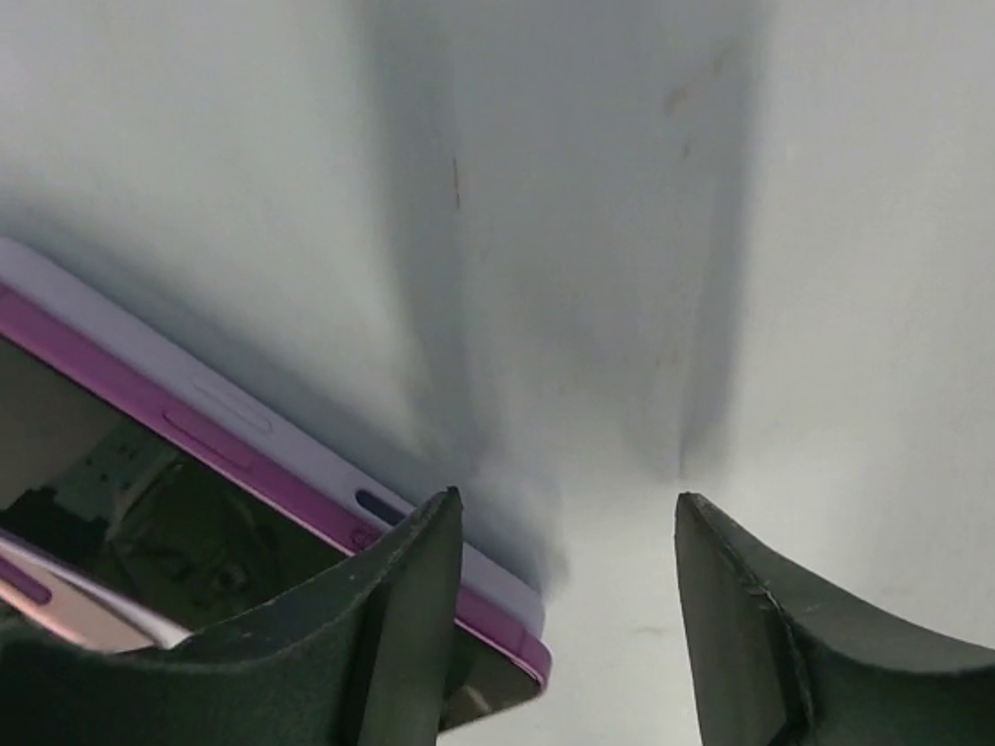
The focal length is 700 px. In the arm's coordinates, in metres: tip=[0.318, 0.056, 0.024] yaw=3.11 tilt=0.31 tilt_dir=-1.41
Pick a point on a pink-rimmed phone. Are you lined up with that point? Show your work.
Pink-rimmed phone: at (125, 438)
Going straight down, the gripper lands at: (571, 478)
Gap right in the image ≈ -0.087 m
Gap up in the image ≈ 0.020 m
Image right, in the arm's axes = (cos(yaw), sin(yaw)) = (cos(3.11), sin(3.11)) = (-1.000, 0.032)
Image up, in the arm's axes = (-sin(yaw), cos(yaw)) = (-0.032, -1.000)
Move = gap right * image right + gap up * image up = -0.087 * (-1.000, 0.032) + 0.020 * (-0.032, -1.000) = (0.086, -0.023) m
Goal = tip + move = (0.318, 0.056) + (0.086, -0.023) = (0.404, 0.033) m
Length of the move = sqrt(0.086^2 + (-0.023)^2) = 0.089 m
Lined up (within 0.02 m)? 0.089 >= 0.02, so no
